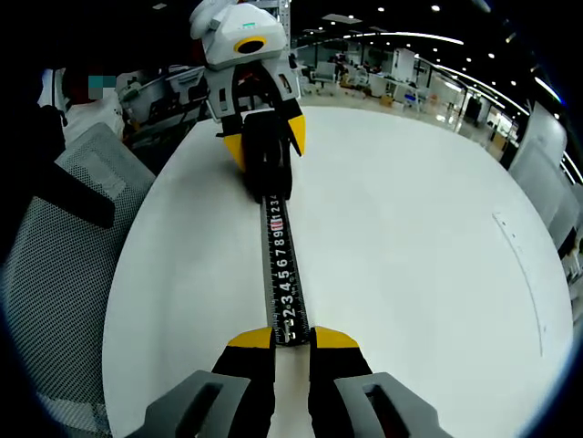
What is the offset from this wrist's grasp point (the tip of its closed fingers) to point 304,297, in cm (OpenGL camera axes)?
(0.4, 1.2, -1.6)

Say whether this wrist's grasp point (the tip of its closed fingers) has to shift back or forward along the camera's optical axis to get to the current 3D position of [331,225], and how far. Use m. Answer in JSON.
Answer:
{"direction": "forward", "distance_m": 0.057}

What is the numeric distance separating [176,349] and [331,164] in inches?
10.43

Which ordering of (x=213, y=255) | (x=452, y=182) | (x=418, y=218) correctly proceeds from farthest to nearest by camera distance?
(x=452, y=182) → (x=418, y=218) → (x=213, y=255)

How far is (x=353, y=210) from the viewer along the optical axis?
0.19 meters

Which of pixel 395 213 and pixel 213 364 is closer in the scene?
pixel 213 364

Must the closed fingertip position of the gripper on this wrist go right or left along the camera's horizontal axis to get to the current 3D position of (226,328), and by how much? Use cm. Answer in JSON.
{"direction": "left", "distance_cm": 5.5}

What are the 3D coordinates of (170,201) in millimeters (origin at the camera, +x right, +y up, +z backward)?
(-158, 39, -210)

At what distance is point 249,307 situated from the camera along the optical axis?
136mm

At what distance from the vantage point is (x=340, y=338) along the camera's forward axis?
0.282 feet

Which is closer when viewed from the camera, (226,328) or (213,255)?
(226,328)

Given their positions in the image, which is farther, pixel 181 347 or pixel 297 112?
pixel 297 112

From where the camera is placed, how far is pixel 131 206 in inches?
8.97

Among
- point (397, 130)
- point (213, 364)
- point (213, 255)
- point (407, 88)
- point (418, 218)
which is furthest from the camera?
point (407, 88)

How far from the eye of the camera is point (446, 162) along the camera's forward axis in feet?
0.90

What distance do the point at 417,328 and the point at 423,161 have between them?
273 millimetres

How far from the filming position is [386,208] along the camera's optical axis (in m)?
0.20

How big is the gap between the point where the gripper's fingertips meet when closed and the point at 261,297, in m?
0.04

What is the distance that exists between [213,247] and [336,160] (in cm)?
19.3

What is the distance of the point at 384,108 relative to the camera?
111.11 inches

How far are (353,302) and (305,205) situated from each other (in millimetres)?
107

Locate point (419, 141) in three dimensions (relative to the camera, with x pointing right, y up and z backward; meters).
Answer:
(0.266, 0.191, -0.316)

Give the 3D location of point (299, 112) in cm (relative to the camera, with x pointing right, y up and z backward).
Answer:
(0.5, 13.0, -18.3)

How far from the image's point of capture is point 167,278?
147 mm

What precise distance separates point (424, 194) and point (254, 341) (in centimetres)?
25.5

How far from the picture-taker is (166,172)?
25.9 cm

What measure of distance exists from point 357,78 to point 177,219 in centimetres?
470.0
